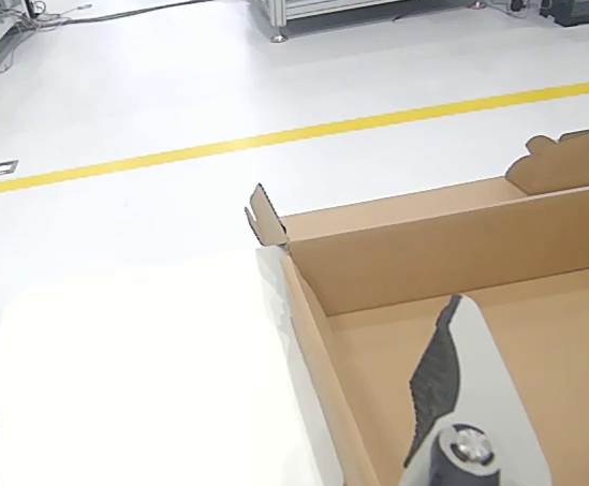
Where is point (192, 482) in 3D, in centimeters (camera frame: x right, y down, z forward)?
(-6.2, 15.1, 30.9)

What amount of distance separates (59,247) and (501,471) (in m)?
1.77

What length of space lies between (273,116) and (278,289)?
6.424 feet

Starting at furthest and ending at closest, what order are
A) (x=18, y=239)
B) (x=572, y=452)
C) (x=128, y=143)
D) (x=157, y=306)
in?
1. (x=128, y=143)
2. (x=18, y=239)
3. (x=157, y=306)
4. (x=572, y=452)

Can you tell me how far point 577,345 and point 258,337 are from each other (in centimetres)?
22.0

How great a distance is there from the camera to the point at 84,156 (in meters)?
2.14

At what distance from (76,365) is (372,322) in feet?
0.77

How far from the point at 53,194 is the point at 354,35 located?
74.69 inches

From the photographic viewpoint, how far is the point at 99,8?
4060mm

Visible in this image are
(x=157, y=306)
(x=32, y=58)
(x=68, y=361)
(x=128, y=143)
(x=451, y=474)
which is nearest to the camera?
(x=451, y=474)

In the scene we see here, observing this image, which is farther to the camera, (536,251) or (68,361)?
(536,251)

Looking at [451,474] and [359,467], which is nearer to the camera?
[451,474]

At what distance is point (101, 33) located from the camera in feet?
11.59

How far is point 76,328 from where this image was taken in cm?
41.0

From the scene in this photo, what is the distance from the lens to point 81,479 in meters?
0.31

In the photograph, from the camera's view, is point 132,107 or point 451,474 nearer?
point 451,474

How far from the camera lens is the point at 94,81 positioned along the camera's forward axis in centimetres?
282.3

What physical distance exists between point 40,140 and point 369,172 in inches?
60.41

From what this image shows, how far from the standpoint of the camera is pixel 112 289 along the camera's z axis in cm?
44.6

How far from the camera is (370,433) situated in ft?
1.09

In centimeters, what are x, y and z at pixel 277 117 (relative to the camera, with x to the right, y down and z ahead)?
(-7.7, -54.1, 228.4)

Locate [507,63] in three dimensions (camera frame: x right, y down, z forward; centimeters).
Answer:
(93.8, -79.7, 254.7)

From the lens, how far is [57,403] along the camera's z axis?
35.3 centimetres
